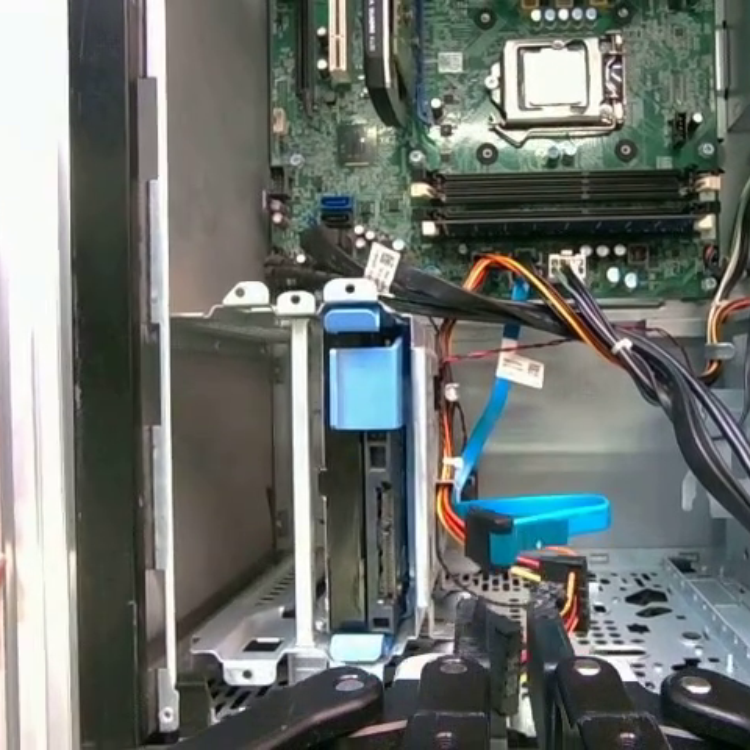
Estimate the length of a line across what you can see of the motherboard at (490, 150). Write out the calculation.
Actual span ≈ 24.2 cm
Edge pixels: (271, 150), (716, 150)
Span in the image = 716 - 271 = 445 px
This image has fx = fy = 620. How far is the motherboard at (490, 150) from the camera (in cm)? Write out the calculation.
Depth = focal length * actual span / span in the image = 620 * 24.2 / 445 = 33.7 cm
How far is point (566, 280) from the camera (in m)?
0.300
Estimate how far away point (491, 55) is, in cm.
33.7
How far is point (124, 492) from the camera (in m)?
0.185
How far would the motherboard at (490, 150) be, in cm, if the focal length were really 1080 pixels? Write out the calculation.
Depth = focal length * actual span / span in the image = 1080 * 24.2 / 445 = 58.7 cm
